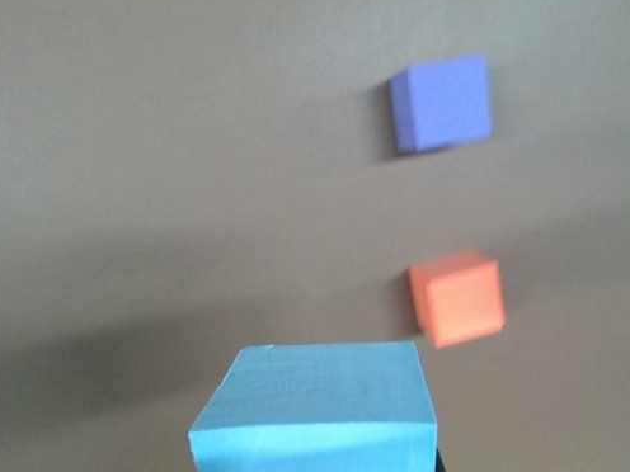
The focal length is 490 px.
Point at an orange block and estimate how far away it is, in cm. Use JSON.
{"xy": [456, 288], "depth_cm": 41.2}
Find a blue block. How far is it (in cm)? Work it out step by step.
Pixel: (440, 99)
Endpoints: (394, 111), (488, 97)
Size in pixels = sqrt((488 - 394)^2 + (111 - 97)^2) = 95 px
Physical size ≈ 7.6 cm
Distance from the camera = focal length * physical size / size in pixels = 490 * 7.6 / 95 = 39.2 cm
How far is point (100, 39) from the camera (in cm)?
37.4
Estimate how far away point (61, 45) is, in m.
0.37
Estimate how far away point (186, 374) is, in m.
0.46
